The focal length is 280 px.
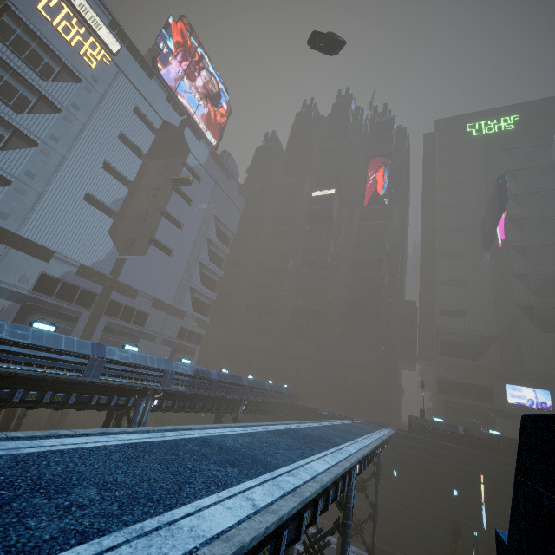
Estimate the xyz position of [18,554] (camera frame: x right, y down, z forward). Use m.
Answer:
(-2.32, 2.48, 2.48)

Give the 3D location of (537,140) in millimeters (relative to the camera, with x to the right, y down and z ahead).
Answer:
(54869, -28854, 58625)

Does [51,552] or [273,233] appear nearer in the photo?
[51,552]

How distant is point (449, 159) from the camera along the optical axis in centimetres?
6506

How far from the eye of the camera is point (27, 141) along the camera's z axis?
34094 millimetres

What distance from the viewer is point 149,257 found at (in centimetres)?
4938

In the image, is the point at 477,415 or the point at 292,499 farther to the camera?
the point at 477,415

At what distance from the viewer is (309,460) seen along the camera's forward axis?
328 inches

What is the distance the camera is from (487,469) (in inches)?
1201

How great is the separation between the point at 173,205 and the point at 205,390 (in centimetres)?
4005

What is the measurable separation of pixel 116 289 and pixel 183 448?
4780cm

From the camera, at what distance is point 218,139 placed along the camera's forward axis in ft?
213

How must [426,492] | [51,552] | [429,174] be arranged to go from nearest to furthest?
[51,552] → [426,492] → [429,174]

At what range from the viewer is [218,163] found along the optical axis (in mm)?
65375

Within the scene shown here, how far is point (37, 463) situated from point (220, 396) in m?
25.3

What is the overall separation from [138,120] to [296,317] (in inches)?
1856

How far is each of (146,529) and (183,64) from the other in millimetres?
70855

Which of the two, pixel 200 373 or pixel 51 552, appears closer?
pixel 51 552

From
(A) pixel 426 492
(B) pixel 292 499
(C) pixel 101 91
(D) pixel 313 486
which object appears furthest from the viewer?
(C) pixel 101 91

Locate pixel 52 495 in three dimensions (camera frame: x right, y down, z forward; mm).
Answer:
(-2851, 2763, 3516)

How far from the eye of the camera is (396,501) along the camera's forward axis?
106 ft

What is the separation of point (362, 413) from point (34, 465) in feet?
180

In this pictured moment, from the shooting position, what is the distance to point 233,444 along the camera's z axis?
8273 mm
